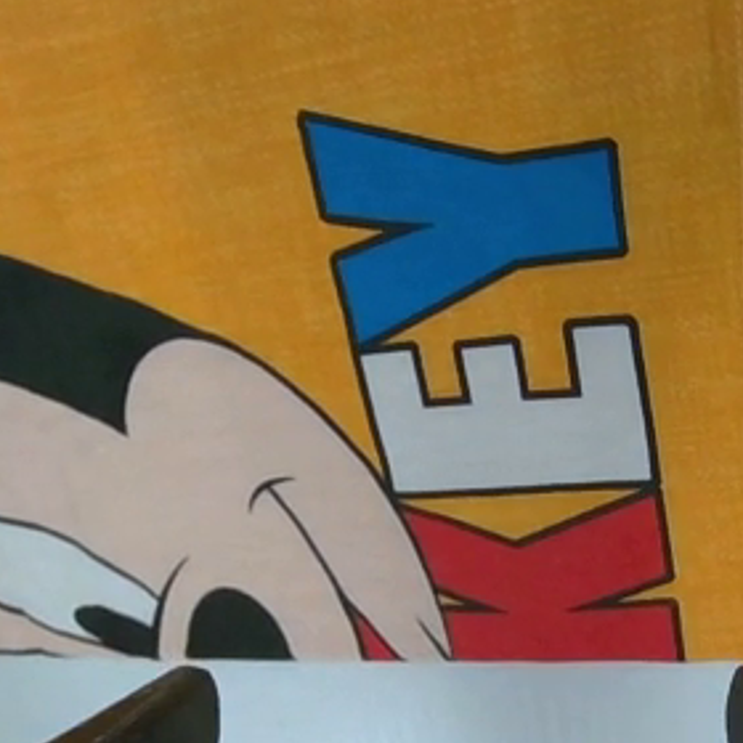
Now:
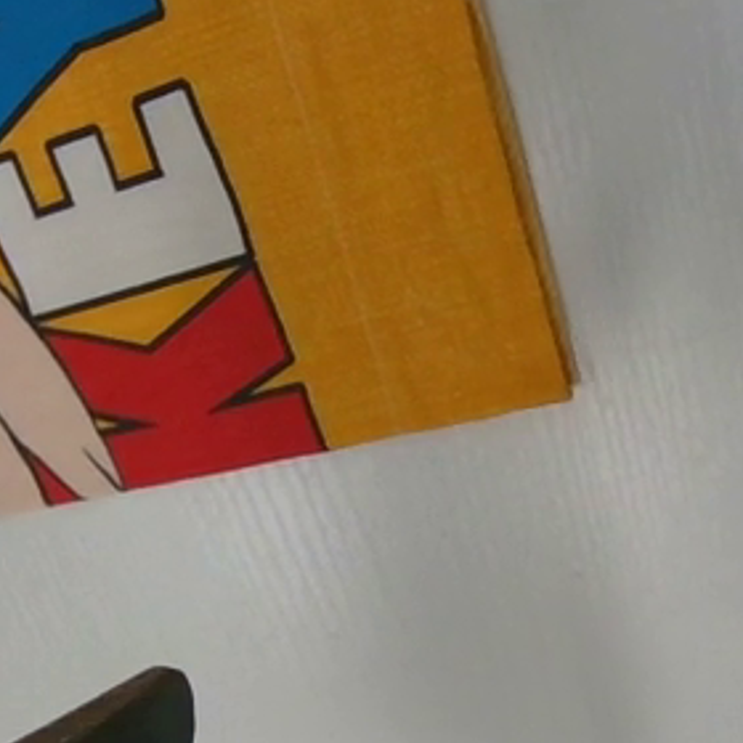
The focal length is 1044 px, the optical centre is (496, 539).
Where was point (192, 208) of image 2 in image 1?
[603, 429]
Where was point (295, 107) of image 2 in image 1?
out of view
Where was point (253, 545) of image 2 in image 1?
[576, 728]
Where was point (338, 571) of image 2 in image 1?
out of view
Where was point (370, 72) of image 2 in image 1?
out of view
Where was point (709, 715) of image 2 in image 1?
out of view
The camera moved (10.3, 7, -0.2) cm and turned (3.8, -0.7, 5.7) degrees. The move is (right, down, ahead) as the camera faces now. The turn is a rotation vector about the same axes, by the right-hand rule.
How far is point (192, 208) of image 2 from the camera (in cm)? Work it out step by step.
In image 1: (603, 429)
Lens distortion: small
Corrected for the turn = (603, 429) rotated by (-3.8, 0.7, -5.7) degrees = (607, 488)
Shift in x = 607 − 192 = 415 px
Pixels from centre = 607 − 496 = 111 px
Depth = (focal length × move right − pixels from centre × move ahead) ÷ shift = (1044 × 10.3 − 111 × (-0.2)) ÷ 415 = (10753.2 − (-22.2)) ÷ 415 = 10775.4 ÷ 415 = 26.0 cm
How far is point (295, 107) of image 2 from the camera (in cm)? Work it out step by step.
In image 1: out of view, so can't triangulate
Estimated depth ≈ 24.2 cm
